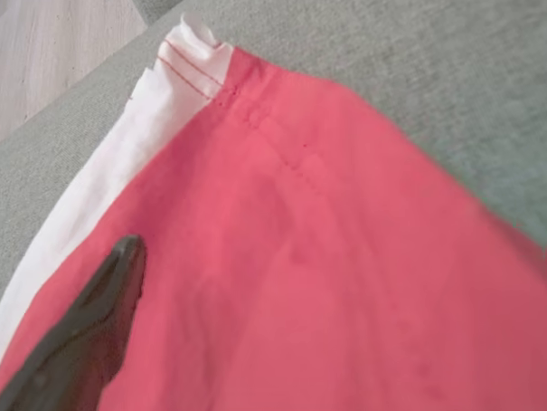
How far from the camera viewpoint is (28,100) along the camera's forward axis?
3.494 feet

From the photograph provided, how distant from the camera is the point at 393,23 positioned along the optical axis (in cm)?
9.6

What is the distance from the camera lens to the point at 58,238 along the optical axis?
13.0 centimetres

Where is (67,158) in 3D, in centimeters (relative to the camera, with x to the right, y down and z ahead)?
(-7.7, -1.7, 15.9)

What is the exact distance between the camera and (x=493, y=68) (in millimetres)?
80

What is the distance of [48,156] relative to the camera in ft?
0.55

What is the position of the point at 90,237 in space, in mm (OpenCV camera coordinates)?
(-54, 9, 126)

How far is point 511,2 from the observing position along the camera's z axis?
8.2 cm

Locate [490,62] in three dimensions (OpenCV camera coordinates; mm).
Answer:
(37, -25, 81)

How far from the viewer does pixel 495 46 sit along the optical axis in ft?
0.27

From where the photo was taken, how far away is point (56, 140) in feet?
0.56

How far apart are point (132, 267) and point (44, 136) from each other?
0.11 meters

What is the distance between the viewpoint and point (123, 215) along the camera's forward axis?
12.3 centimetres

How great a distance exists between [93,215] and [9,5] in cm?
158.0
